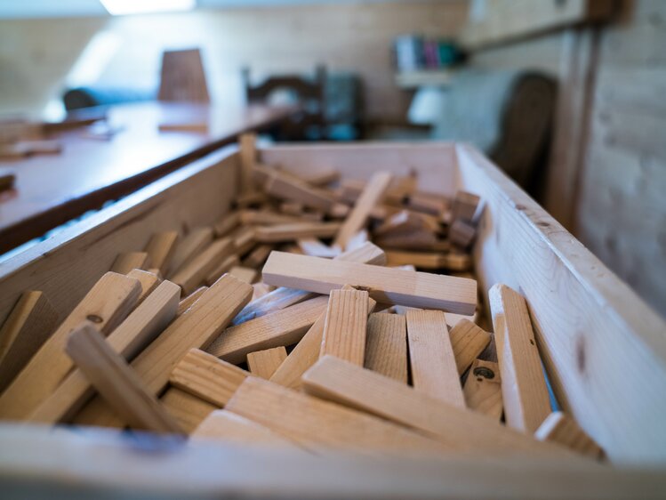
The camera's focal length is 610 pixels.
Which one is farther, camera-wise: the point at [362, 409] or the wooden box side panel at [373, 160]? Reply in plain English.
Of the two, the point at [362, 409] and the wooden box side panel at [373, 160], the farther is the wooden box side panel at [373, 160].
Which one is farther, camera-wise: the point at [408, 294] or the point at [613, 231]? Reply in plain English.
Of the two, the point at [408, 294] and the point at [613, 231], the farther is the point at [613, 231].
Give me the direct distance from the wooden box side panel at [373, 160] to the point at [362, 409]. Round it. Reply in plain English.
The direct distance between the wooden box side panel at [373, 160] and the point at [362, 409] works out to 0.48 m.
